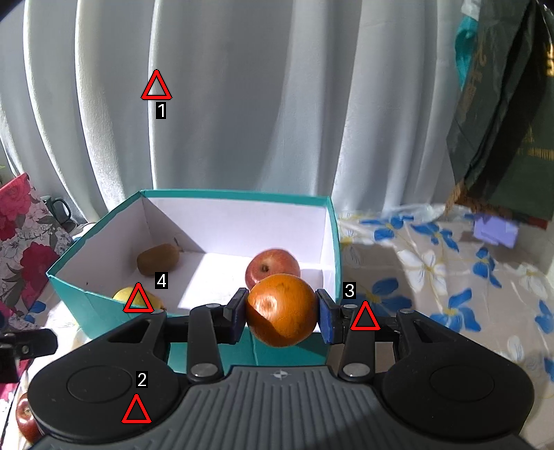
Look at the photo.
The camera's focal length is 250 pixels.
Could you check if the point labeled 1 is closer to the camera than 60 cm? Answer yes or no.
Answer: Yes
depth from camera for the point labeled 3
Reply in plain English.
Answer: In camera coordinates, the point labeled 3 has a depth of 8.7 cm.
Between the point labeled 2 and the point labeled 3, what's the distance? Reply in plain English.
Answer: distance from the point labeled 2 to the point labeled 3 is roughly 7.8 cm
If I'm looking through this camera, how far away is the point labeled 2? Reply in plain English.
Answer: The point labeled 2 is at a depth of 3.8 cm.
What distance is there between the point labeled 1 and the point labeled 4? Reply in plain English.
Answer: The distance of the point labeled 1 from the point labeled 4 is about 31.5 cm.
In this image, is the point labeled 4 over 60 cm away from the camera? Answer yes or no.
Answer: No
